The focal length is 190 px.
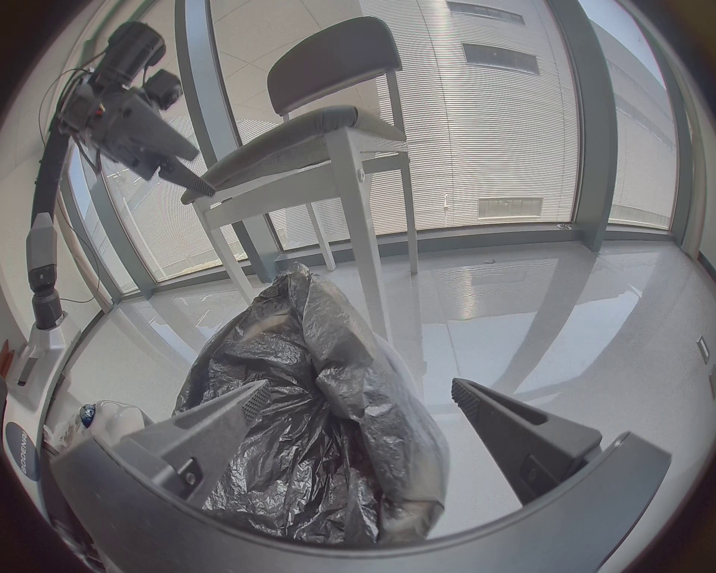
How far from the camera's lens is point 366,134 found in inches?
7.45

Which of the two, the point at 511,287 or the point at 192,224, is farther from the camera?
the point at 192,224

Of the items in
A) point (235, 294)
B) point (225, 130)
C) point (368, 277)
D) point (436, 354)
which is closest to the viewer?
point (368, 277)

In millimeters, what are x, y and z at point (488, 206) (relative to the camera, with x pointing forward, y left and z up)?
(661, -535, 330)

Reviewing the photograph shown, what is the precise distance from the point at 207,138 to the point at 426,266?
35.96 inches

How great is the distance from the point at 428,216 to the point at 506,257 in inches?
13.69

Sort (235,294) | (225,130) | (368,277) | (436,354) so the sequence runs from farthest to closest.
(235,294)
(225,130)
(436,354)
(368,277)

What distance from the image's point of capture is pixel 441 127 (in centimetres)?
52.5

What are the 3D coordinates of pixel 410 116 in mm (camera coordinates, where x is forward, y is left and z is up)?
(522, -184, 594)

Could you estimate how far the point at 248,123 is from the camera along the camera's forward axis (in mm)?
563

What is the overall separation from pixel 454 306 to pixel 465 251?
31.7 cm

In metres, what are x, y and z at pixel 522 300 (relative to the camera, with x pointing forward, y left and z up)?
(0.442, -0.465, -0.038)

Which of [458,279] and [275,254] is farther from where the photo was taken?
[275,254]

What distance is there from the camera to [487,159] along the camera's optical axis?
0.555 m

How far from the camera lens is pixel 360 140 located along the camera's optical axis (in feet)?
0.603

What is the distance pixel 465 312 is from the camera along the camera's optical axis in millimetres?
472

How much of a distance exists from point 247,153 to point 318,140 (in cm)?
8.8

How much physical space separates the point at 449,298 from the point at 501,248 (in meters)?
0.390

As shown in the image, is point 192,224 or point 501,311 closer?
point 501,311

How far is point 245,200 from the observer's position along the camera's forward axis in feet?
0.824

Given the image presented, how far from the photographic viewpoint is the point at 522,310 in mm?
416

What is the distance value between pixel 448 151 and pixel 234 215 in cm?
71.7

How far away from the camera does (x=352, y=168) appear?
0.178 meters
